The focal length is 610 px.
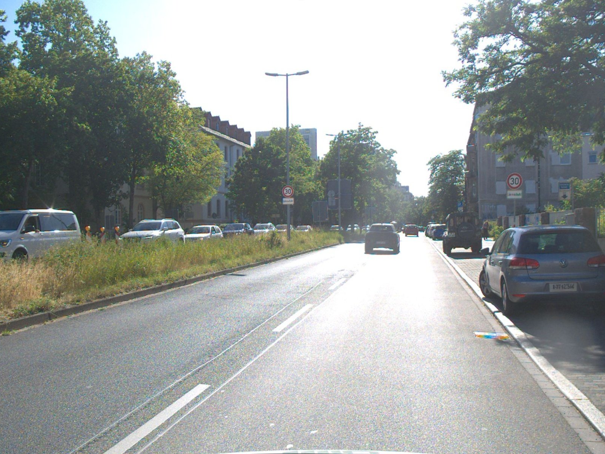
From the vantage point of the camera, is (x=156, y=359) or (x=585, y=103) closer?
(x=156, y=359)

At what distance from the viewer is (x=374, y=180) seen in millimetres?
76693

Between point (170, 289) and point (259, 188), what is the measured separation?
5998cm

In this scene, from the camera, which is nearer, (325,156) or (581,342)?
(581,342)

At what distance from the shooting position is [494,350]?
7.87m

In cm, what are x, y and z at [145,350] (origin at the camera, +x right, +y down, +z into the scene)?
(-190, 142, 737)

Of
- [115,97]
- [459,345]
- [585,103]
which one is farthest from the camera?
[115,97]

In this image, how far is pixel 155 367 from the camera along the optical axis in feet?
22.1

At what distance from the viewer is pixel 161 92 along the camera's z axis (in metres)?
52.3

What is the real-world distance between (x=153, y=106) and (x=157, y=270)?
38427mm

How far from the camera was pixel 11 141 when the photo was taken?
121 feet

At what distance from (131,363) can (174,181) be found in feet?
185

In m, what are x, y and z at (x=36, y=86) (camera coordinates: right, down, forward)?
(-15.83, -7.99, 36.21)

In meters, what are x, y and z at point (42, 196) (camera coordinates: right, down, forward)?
(-21.55, -2.39, 50.40)

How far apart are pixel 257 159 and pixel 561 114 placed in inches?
2499

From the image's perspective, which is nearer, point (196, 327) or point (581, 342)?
point (581, 342)

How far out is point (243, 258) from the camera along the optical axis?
21.1 m

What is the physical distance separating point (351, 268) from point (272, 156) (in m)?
57.4

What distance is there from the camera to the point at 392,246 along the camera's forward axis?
32502 millimetres

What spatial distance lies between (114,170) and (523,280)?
35760 millimetres

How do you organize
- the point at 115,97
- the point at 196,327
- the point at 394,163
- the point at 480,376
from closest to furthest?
the point at 480,376, the point at 196,327, the point at 115,97, the point at 394,163

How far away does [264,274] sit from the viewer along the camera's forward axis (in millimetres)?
18379

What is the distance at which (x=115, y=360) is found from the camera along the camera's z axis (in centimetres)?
679
